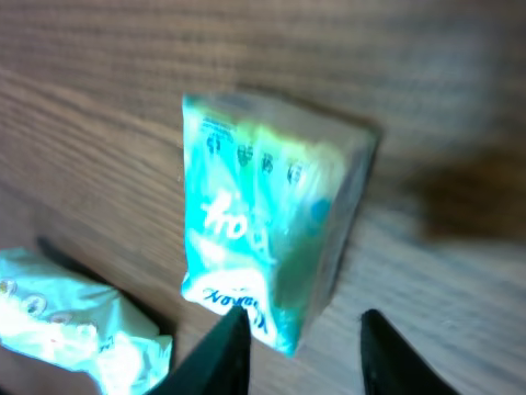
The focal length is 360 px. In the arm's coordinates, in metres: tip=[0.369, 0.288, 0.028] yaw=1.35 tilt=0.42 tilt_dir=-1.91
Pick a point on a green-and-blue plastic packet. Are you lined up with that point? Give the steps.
Green-and-blue plastic packet: at (278, 159)
Where the gripper would land: (353, 264)
Gap right in the image ≈ -0.010 m
Gap up in the image ≈ 0.044 m
Image right, in the arm's axes = (cos(yaw), sin(yaw)) = (cos(1.35), sin(1.35)) = (0.219, 0.976)
Image up, in the arm's axes = (-sin(yaw), cos(yaw)) = (-0.976, 0.219)
Move = gap right × image right + gap up × image up = -0.010 × (0.219, 0.976) + 0.044 × (-0.976, 0.219) = (-0.045, 0.000) m
New position = tip + move = (0.369, 0.288) + (-0.045, 0.000) = (0.324, 0.288) m
Length of the move = √((-0.045)² + 0.000²) = 0.045 m
Lined up (within 0.02 m)? 0.045 ≥ 0.02, so no
